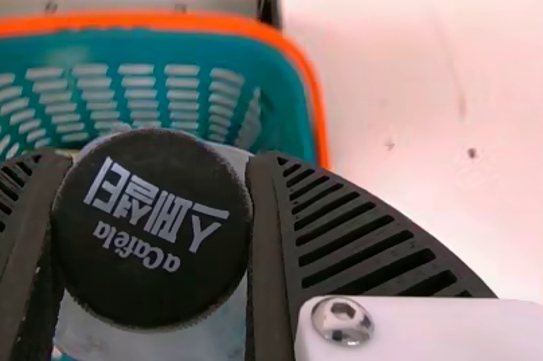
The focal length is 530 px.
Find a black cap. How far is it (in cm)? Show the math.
Pixel: (152, 215)
Edges: (151, 129), (151, 328)
Size in pixels = 328 - 129 = 199 px
Actual size ≈ 3.8 cm
Distance = focal length * actual size / size in pixels = 530 * 3.8 / 199 = 10.1 cm
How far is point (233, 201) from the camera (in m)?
0.101
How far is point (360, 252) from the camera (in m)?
0.087
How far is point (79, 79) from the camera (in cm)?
40.8
